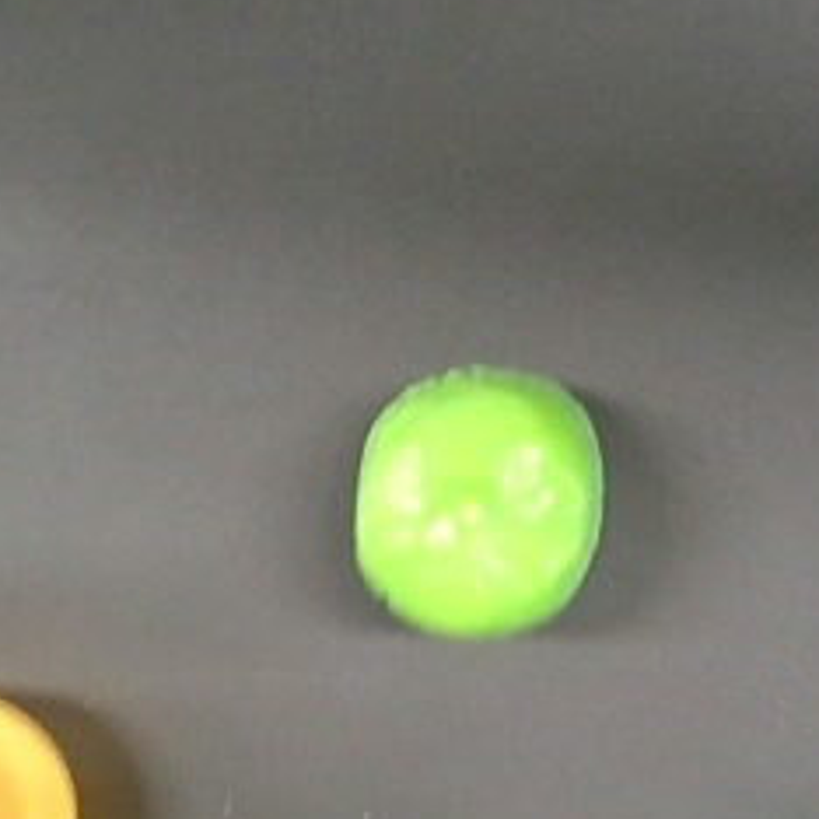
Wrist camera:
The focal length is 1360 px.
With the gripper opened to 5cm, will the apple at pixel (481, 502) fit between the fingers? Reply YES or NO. NO
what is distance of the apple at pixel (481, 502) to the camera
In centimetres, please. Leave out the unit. 33.8
